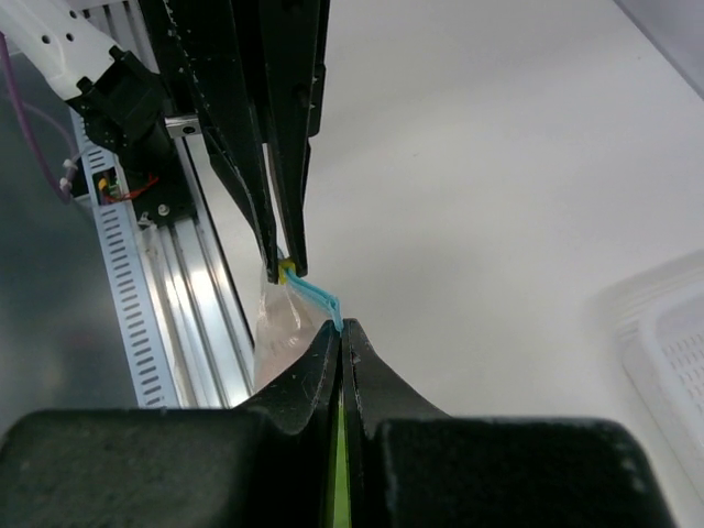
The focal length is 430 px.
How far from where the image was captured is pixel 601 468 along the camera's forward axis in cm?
3.2

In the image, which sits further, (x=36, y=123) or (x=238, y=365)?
(x=36, y=123)

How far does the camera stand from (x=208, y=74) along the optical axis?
0.16 m

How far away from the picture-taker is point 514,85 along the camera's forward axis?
0.61 meters

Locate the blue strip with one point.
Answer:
[317, 295]

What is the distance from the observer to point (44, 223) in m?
0.52

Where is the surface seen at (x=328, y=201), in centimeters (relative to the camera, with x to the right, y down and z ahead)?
(-3.0, -8.2, 54.0)

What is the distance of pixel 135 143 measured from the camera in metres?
0.48

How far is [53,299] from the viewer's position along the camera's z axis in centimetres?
48.9

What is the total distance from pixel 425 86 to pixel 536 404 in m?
0.44

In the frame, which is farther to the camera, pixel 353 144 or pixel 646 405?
pixel 353 144

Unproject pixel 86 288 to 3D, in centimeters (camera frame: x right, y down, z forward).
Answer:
(-30.8, 2.4, 49.5)

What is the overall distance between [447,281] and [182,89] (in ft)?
1.23

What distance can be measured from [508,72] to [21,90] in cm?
69.6

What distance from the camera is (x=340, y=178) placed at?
1.814 feet

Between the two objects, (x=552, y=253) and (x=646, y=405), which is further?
(x=552, y=253)

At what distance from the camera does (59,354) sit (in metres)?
0.47

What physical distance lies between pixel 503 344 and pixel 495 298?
0.176 ft
